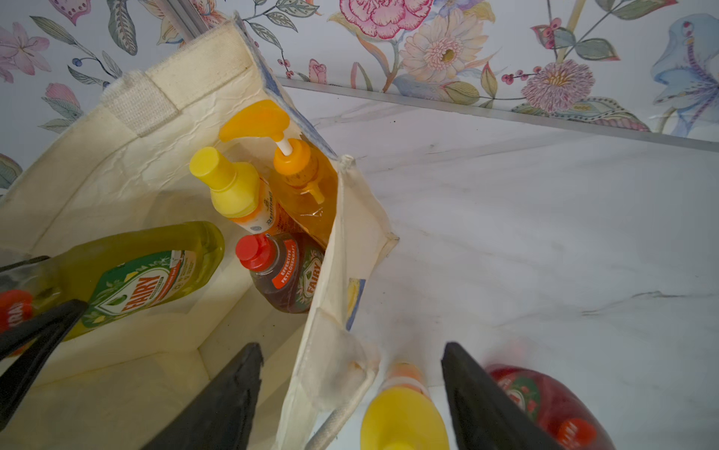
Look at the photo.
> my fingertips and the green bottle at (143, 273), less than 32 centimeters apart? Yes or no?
Yes
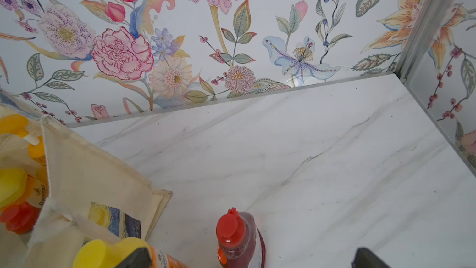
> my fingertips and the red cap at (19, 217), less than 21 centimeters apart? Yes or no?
No
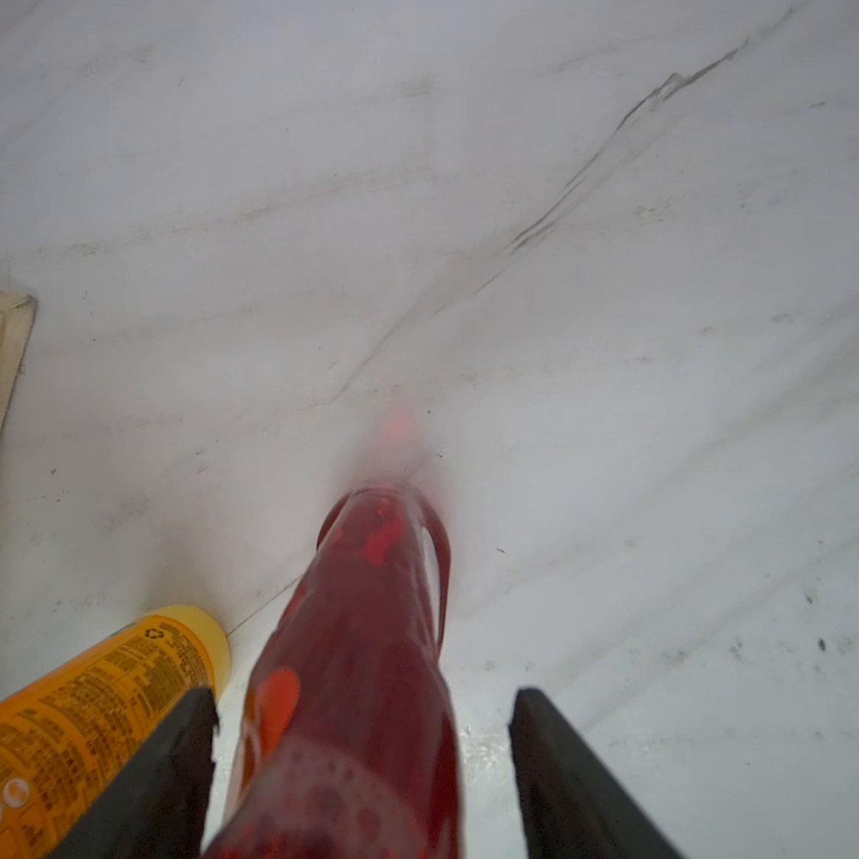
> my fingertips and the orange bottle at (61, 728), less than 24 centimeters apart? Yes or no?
Yes
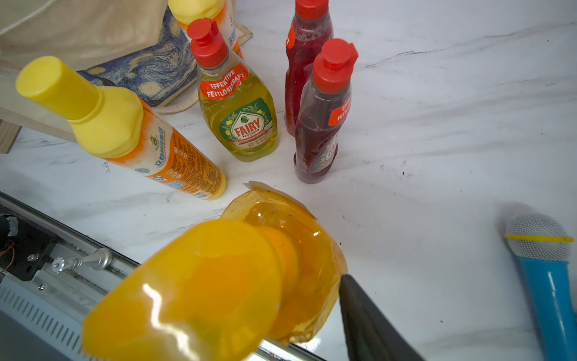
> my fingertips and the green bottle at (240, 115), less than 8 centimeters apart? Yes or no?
No
